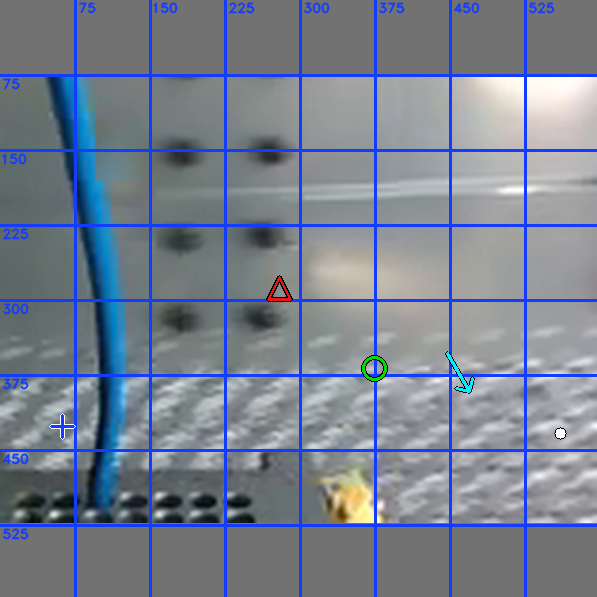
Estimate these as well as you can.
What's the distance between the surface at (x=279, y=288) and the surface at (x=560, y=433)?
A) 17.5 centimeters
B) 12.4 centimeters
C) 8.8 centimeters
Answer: B
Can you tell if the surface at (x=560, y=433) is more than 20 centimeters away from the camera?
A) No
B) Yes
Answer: B
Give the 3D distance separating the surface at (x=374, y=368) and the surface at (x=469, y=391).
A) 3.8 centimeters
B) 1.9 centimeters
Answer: A
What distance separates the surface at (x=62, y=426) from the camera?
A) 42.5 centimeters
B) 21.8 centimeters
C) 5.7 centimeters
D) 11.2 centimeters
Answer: A
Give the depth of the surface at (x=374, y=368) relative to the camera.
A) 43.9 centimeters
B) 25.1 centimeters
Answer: A
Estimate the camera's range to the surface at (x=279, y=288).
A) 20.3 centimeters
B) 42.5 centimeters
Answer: B
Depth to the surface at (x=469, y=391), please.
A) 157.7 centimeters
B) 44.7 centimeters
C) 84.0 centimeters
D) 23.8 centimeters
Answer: B
